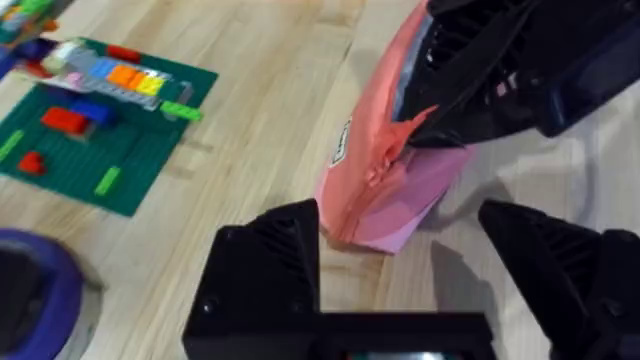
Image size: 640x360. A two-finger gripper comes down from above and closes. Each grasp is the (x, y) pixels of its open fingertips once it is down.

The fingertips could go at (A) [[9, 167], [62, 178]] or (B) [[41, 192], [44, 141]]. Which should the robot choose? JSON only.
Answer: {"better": "A", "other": "blocked"}

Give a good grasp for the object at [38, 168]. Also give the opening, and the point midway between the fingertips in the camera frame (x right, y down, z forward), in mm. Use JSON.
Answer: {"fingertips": [[11, 163], [66, 171]], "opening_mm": 49, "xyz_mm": [-236, -14, 309]}

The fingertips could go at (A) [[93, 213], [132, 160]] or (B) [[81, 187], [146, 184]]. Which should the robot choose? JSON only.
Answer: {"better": "A", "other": "blocked"}

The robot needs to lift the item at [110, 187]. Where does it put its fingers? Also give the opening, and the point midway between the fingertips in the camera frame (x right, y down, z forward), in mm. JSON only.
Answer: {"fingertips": [[98, 180], [129, 191]], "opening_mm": 30, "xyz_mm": [-169, 2, 302]}

